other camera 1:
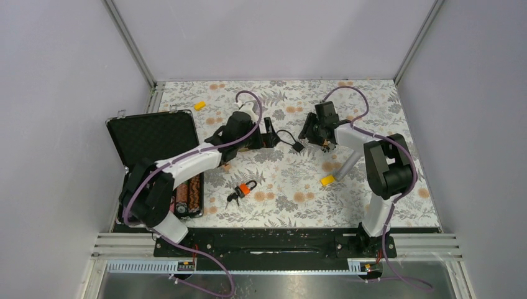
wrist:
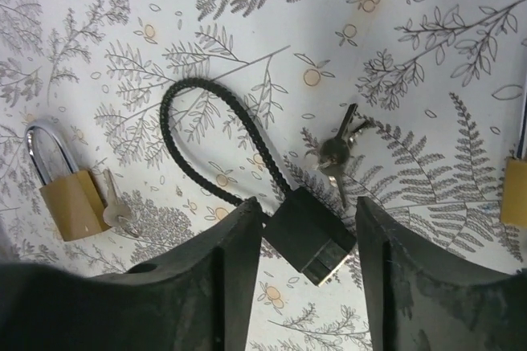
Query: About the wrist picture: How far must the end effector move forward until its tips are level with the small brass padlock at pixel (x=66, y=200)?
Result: Projected onto the approach axis, the distance from the fingertips to the small brass padlock at pixel (x=66, y=200) comes to 6.8 cm.
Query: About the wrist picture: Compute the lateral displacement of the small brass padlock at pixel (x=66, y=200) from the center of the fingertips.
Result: To line the gripper up with the small brass padlock at pixel (x=66, y=200), it needs to move 19.1 cm to the left.
